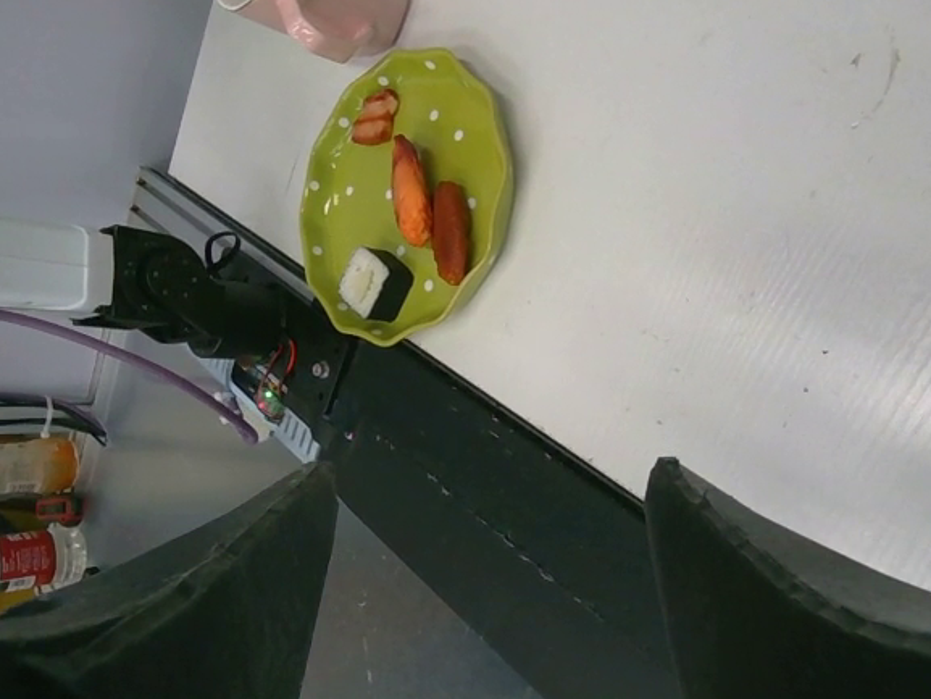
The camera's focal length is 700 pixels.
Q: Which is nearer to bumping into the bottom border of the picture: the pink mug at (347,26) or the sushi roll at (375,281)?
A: the sushi roll
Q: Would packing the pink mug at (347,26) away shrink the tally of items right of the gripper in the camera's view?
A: no
